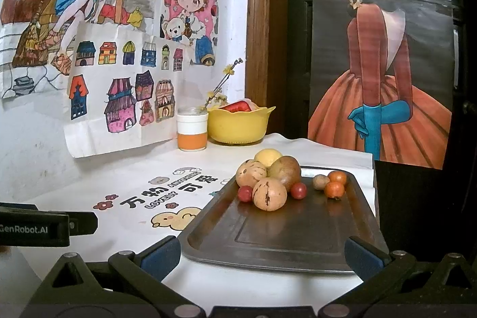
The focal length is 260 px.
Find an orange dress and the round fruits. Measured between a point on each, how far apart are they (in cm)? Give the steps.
Orange dress: at (382, 72), depth ≈ 81.5 cm
Round fruits: at (270, 194), depth ≈ 31.4 cm
Difference in the image plane ≈ 60.2 cm
Depth difference = 81.5 - 31.4 = 50.1 cm
Straight-line distance = √(difference in the image plane² + depth difference²) = √(60.2² + 50.1²) = 78.3 cm
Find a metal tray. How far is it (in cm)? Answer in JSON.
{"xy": [294, 248], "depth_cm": 24.4}
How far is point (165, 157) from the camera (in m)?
0.554
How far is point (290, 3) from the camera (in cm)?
83.8
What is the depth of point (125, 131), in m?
0.461
